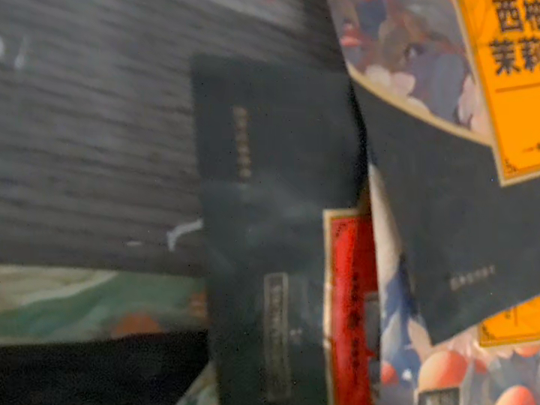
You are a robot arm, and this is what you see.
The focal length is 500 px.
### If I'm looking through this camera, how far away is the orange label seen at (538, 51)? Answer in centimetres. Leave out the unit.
9.1

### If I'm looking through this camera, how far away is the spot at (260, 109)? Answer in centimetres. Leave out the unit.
8.2

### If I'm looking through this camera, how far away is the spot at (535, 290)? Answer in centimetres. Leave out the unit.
8.4

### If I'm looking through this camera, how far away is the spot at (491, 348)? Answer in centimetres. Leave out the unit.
8.3

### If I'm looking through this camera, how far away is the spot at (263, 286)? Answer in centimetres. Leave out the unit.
8.0

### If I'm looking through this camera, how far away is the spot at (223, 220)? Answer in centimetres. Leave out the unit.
7.9

